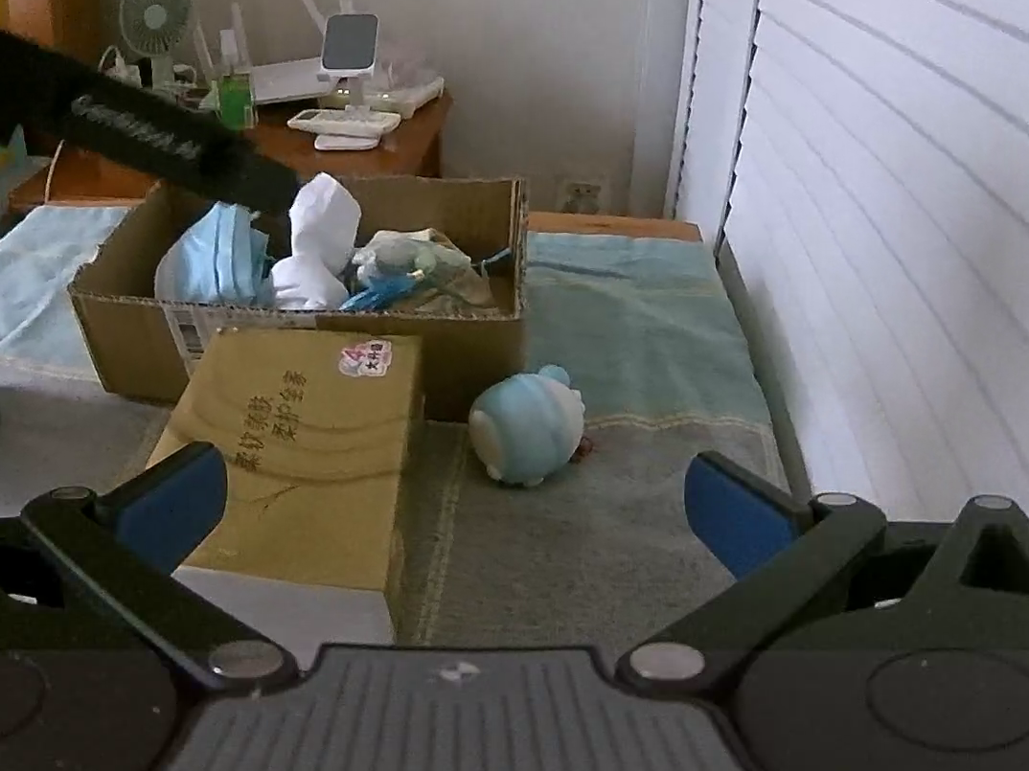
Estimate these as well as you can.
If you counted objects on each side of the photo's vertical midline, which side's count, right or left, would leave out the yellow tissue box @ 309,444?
Right
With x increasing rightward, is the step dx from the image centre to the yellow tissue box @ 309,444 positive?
No
